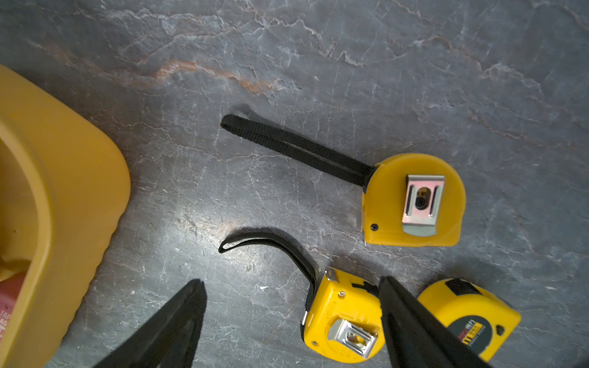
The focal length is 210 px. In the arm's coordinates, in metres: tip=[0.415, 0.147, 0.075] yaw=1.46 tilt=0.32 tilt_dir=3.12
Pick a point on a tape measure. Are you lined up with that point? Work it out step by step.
Tape measure: at (479, 318)
Spot straight below the gripper: (294, 235)
Gap right in the image ≈ 0.125 m
Gap up in the image ≈ -0.041 m
Image right, in the arm's axes = (cos(yaw), sin(yaw)) = (cos(1.46), sin(1.46)) = (0.111, 0.994)
Image up, in the arm's axes = (-sin(yaw), cos(yaw)) = (-0.994, 0.111)
Move = gap right × image right + gap up × image up = 0.125 × (0.111, 0.994) + (-0.041) × (-0.994, 0.111) = (0.055, 0.120) m
New position = tip + move = (0.415, 0.147) + (0.055, 0.120) = (0.470, 0.267) m
Distance to move = √(0.055² + 0.120²) = 0.132 m
Lined up (within 0.02 m)? 0.132 ≥ 0.02, so no
